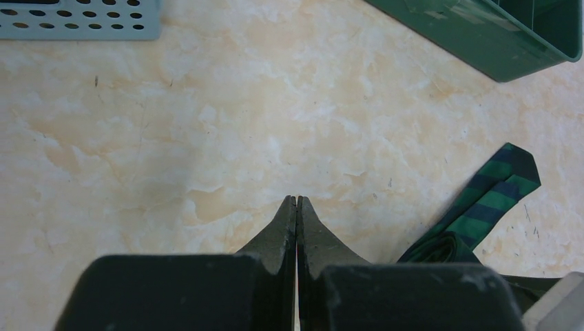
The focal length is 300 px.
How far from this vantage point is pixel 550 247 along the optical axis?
402mm

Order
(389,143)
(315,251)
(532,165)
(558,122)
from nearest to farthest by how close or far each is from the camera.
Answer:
(315,251), (389,143), (532,165), (558,122)

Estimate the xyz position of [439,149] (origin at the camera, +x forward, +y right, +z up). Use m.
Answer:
(0.359, 0.172, 0.020)

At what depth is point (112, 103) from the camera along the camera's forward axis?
0.238m

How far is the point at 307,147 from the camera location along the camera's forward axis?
0.966 feet

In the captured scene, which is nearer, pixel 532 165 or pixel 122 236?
pixel 122 236

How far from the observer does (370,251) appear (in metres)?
0.300

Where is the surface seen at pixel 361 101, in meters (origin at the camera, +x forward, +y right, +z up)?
(0.329, 0.071, 0.071)

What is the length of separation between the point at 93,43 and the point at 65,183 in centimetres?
11.5

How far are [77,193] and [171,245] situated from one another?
0.257 ft

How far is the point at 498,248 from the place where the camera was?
0.366 m

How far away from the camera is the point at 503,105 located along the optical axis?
1.380ft

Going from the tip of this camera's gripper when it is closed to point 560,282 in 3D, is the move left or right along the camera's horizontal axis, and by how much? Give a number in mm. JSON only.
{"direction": "right", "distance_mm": 118}

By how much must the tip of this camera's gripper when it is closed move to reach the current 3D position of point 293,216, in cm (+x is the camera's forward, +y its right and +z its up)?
(-3.3, -0.1, -0.1)

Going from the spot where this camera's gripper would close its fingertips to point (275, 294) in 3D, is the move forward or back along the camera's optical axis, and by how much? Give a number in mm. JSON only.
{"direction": "back", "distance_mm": 101}

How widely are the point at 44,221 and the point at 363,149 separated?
0.280 m

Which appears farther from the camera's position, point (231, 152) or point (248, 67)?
point (248, 67)

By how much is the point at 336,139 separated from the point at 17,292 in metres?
0.276

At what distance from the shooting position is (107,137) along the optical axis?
0.232m

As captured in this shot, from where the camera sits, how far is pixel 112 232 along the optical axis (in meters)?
0.222

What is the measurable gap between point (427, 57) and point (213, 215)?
1.072 ft

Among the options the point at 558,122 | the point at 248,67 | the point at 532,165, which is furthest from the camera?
the point at 558,122

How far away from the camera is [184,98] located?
10.21 inches

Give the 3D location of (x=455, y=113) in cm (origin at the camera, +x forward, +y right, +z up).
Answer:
(38.1, 20.5, 6.7)

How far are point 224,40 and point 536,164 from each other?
1.490 ft

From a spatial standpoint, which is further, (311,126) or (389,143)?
(389,143)

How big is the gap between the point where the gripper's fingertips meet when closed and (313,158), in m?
0.149
